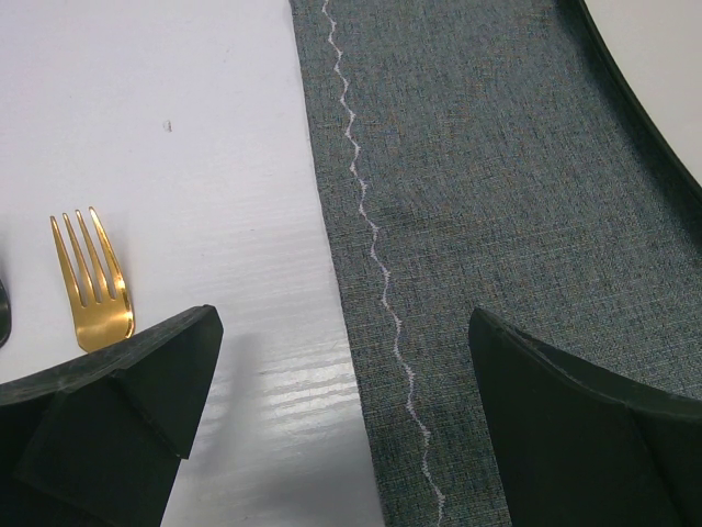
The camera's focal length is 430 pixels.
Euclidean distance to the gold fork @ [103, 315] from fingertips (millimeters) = 103
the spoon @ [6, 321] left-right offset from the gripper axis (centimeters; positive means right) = -14.0
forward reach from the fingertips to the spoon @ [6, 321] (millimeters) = 10
